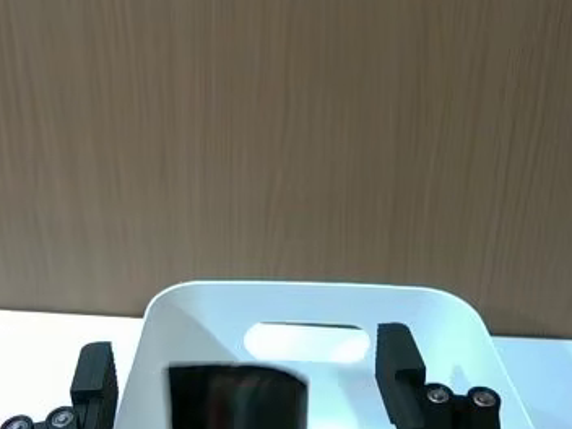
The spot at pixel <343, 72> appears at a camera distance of 44.4cm.
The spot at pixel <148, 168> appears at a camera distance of 48.5cm.
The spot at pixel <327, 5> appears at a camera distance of 42.1cm.
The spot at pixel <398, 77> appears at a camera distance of 44.5cm.
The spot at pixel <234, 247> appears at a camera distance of 52.0cm.
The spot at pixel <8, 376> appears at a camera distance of 49.3cm.
